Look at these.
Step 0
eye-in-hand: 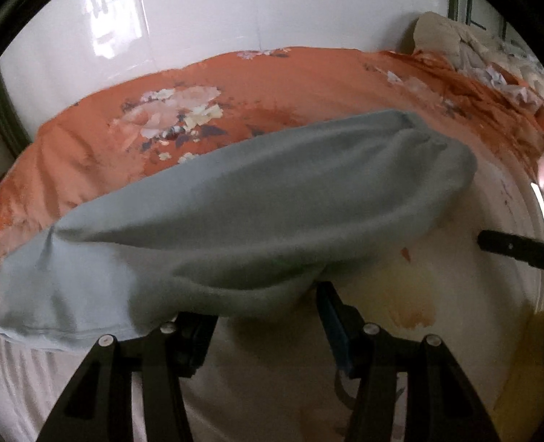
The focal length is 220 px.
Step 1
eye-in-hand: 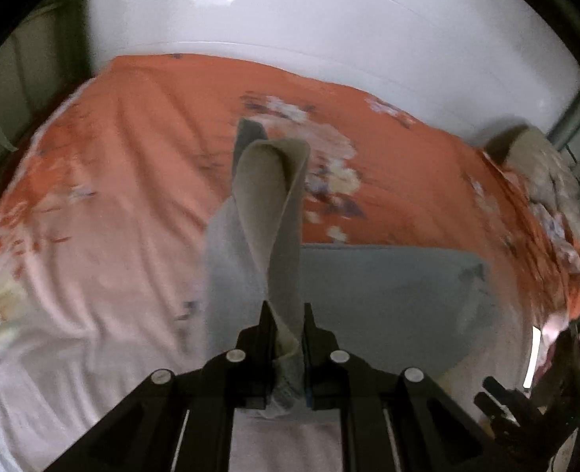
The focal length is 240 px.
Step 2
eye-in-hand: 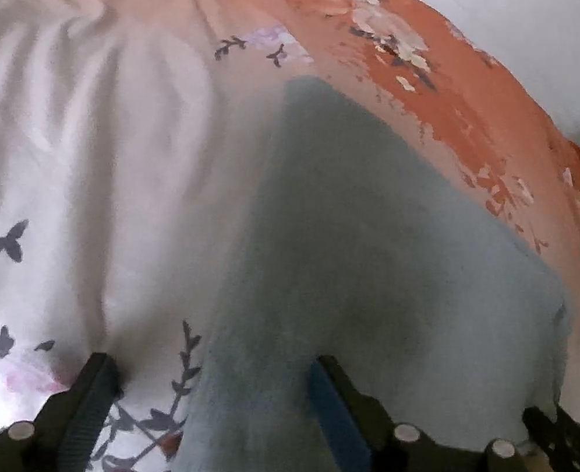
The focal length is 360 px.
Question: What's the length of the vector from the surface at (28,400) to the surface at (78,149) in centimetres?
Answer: Roughly 10.4 centimetres

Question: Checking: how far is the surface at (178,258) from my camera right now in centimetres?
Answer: Roughly 13.2 centimetres

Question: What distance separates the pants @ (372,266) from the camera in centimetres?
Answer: Roughly 15.4 centimetres

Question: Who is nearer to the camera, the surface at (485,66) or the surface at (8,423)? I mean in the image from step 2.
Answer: The surface at (8,423)

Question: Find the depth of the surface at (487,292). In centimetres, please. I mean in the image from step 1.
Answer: Roughly 31.4 centimetres

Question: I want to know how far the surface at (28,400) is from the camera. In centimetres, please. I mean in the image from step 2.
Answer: Roughly 8.3 centimetres

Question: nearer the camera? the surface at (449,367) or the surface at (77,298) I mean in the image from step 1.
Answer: The surface at (77,298)

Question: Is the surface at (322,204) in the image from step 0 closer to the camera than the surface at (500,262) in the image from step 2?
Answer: Yes

